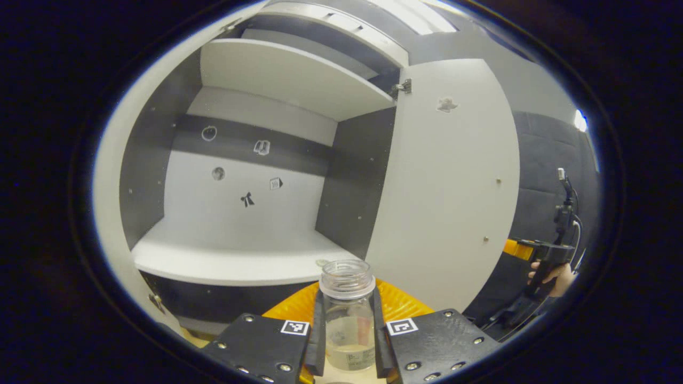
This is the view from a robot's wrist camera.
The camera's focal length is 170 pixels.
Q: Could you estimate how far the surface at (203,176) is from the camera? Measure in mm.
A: 351
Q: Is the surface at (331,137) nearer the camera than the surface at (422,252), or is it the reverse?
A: surface at (422,252)
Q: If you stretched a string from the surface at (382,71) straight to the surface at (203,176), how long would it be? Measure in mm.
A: 647
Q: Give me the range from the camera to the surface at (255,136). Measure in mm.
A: 419
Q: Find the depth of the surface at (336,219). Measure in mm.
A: 490
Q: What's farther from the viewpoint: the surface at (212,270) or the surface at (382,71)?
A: surface at (382,71)
